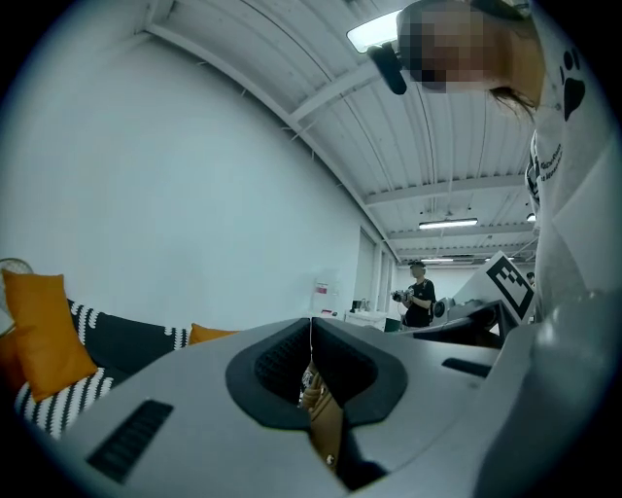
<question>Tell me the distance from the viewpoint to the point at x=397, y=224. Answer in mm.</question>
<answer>That's 3451 millimetres.</answer>
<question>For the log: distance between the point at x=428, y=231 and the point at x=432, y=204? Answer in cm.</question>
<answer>123.1 centimetres</answer>
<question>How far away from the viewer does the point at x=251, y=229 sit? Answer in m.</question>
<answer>About 1.179 metres from the camera.</answer>
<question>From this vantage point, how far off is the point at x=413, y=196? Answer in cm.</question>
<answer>Looks like 209.3 centimetres.</answer>
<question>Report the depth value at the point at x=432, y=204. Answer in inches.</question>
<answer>The camera is 93.5 inches from the point at x=432, y=204.</answer>
